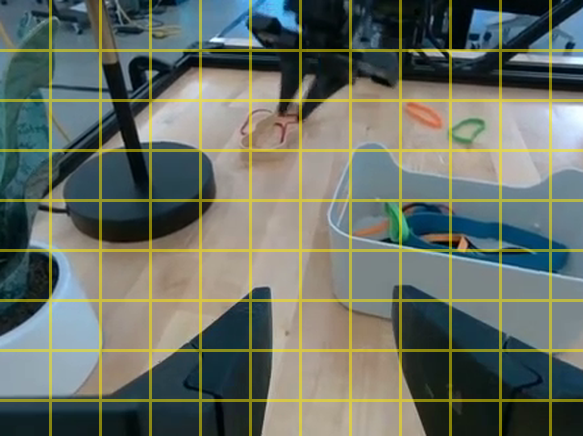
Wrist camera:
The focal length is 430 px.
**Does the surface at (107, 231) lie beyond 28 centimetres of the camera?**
yes

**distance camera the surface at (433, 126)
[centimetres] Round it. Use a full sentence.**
The distance between the lens and the surface at (433, 126) is 58 centimetres.

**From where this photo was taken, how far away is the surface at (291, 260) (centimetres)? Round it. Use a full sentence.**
The camera sees the surface at (291, 260) at a depth of 38 centimetres.

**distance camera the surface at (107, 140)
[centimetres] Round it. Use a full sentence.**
The surface at (107, 140) has a depth from the camera of 55 centimetres.

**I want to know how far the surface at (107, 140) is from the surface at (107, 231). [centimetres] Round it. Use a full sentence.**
The surface at (107, 140) and the surface at (107, 231) sit about 20 centimetres from each other.

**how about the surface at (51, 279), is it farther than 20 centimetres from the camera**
yes

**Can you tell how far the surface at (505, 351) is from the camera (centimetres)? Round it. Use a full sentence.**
The distance between the camera and the surface at (505, 351) comes out to 7 centimetres.

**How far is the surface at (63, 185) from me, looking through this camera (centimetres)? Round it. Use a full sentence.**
The photo places the surface at (63, 185) at a depth of 44 centimetres.

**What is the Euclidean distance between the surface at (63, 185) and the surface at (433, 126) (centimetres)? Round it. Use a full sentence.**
The distance of the surface at (63, 185) from the surface at (433, 126) is about 46 centimetres.

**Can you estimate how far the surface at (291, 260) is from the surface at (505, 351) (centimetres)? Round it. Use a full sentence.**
The estimated distance from the surface at (291, 260) to the surface at (505, 351) is 32 centimetres.

